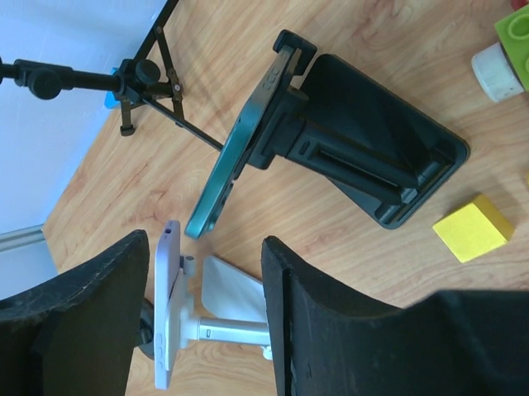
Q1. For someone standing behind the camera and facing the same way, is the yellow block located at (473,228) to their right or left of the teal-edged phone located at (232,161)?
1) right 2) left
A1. 1) right

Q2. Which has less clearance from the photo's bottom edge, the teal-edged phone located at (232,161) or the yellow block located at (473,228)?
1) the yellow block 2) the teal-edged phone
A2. 1) the yellow block

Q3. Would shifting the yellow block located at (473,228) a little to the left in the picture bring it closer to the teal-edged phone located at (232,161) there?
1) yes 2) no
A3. 1) yes

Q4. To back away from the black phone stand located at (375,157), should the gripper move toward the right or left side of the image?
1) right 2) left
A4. 2) left

